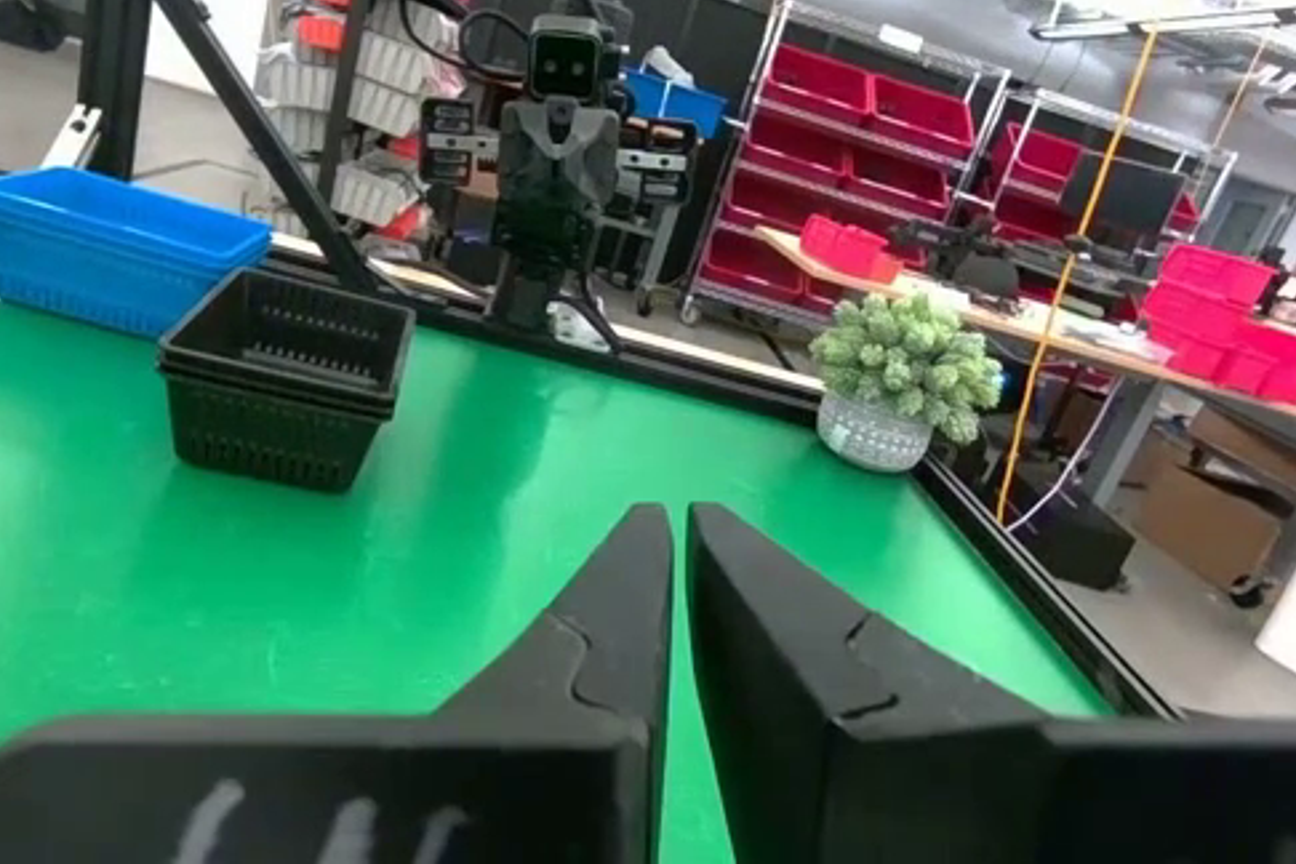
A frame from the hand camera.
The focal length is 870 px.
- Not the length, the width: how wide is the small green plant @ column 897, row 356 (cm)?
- Just about 8.8 cm.
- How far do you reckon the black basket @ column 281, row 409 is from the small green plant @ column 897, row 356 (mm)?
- Roughly 452 mm in a straight line.
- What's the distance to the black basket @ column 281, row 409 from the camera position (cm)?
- Close to 40.5 cm.
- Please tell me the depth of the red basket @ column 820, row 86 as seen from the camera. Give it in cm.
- I'd estimate 383.6 cm.
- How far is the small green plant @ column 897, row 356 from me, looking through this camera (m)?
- The depth is 0.654 m.
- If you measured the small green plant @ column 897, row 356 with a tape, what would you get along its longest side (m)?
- It's about 0.134 m long.
